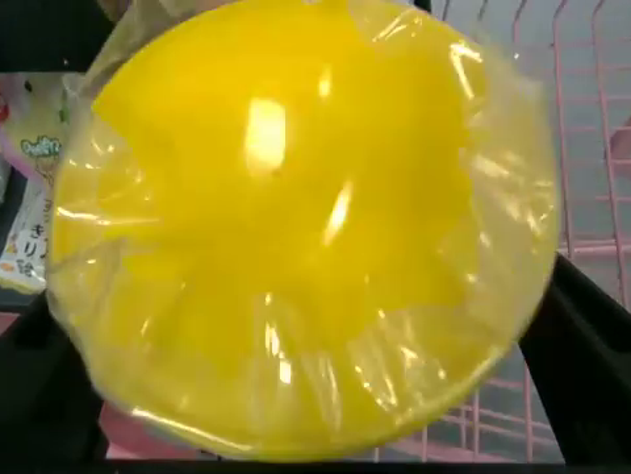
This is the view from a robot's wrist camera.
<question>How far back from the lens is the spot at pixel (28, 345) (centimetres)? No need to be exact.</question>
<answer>8 cm</answer>
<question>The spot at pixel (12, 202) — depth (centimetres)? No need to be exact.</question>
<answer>52 cm</answer>
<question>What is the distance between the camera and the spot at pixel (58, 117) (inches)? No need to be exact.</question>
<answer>11 in</answer>
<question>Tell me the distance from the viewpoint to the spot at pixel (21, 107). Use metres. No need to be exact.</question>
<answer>0.29 m</answer>
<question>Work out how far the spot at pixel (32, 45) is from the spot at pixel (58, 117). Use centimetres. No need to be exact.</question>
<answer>28 cm</answer>
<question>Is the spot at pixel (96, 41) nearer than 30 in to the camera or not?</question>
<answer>yes</answer>
